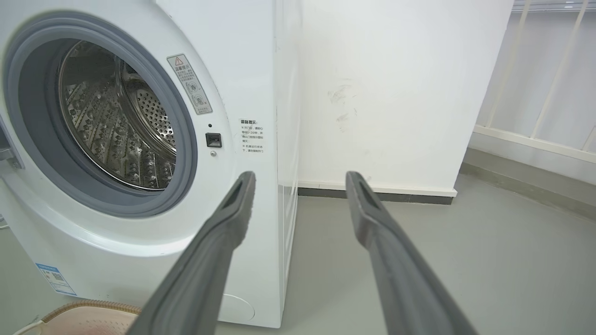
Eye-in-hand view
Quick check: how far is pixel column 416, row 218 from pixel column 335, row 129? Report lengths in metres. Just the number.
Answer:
0.500
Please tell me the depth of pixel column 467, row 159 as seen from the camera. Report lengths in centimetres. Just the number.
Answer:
130.4
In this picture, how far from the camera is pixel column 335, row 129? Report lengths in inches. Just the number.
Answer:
37.0
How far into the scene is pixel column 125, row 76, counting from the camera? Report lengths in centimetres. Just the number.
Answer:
70.5
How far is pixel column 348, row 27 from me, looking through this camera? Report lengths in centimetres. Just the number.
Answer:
78.3
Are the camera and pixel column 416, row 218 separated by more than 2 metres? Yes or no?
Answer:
No
